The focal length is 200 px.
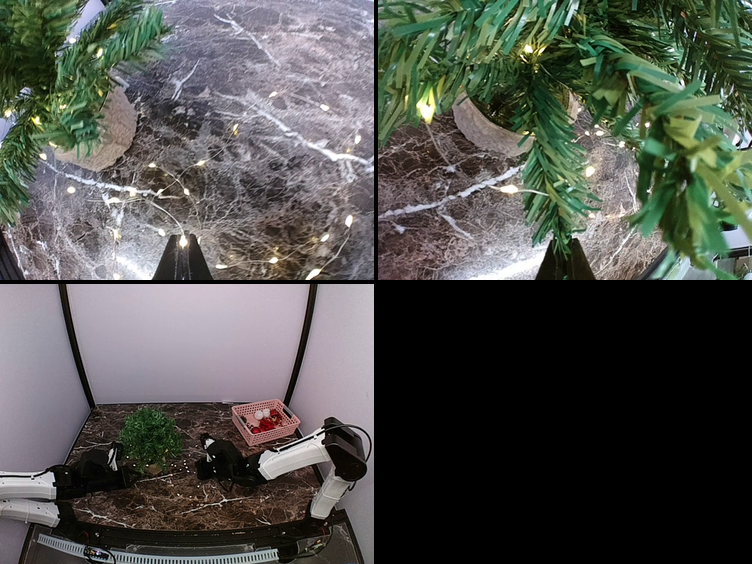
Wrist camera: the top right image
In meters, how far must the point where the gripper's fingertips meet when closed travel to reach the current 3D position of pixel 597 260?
0.167

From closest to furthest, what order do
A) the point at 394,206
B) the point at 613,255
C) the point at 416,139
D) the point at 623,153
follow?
the point at 394,206 → the point at 416,139 → the point at 613,255 → the point at 623,153

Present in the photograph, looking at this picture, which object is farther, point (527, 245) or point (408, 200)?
point (527, 245)

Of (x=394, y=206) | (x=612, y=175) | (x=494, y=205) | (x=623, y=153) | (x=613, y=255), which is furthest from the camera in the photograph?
(x=623, y=153)

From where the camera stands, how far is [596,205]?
248mm

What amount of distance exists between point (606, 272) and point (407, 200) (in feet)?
0.805

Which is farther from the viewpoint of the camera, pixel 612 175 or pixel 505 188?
pixel 612 175

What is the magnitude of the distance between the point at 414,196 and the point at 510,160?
0.100m

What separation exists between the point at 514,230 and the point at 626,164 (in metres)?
0.212

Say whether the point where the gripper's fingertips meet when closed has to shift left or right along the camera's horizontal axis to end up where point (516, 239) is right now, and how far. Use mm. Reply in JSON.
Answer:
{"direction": "left", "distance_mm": 44}

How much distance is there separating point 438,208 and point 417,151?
0.052 m

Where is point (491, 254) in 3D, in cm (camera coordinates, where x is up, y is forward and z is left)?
(-10.2, 15.4, 6.2)

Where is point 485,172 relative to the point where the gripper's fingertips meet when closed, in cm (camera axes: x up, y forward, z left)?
(2.4, 8.5, 7.2)

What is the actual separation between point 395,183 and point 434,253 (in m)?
0.066

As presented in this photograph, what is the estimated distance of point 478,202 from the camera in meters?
0.165

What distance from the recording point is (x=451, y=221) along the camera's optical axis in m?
0.144

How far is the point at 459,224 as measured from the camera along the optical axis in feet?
0.483

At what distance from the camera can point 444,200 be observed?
0.479ft

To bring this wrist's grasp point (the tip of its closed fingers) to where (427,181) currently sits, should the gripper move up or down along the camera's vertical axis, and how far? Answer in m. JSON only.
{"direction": "up", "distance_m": 0.019}

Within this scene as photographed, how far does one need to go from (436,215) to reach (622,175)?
258 millimetres

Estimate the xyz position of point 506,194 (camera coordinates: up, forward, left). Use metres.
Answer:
(-0.052, 0.183, 0.051)

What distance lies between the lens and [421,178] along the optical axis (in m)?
0.139

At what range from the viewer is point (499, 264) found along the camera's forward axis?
154 millimetres

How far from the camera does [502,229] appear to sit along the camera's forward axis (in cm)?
16.9

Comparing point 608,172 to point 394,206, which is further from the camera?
point 608,172

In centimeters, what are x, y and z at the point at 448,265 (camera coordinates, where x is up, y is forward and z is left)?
(-10.5, 12.8, 9.4)

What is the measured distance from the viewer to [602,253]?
22.9 centimetres
